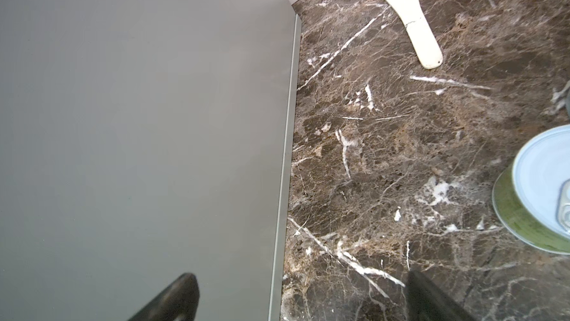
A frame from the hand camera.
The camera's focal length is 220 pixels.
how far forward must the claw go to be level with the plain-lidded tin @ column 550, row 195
about 0.054 meters

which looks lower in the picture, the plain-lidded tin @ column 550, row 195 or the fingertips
the fingertips

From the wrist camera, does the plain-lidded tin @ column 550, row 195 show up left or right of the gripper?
right

